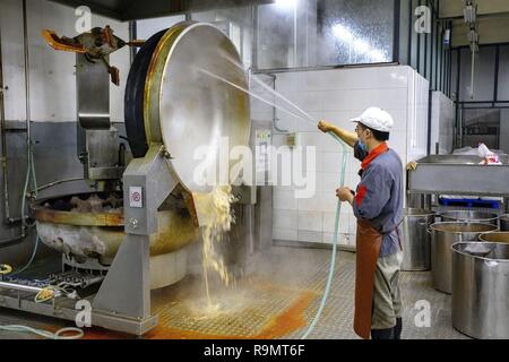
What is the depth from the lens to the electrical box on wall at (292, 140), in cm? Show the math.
Opposite edges: (292, 132), (292, 147)
Physical size across the view ~ 17.5 cm
Size in pixels = 147 - 132 = 15 px
Focal length ~ 470 px
Distance from the camera = focal length * physical size / size in pixels = 470 * 17.5 / 15 = 548.3 cm
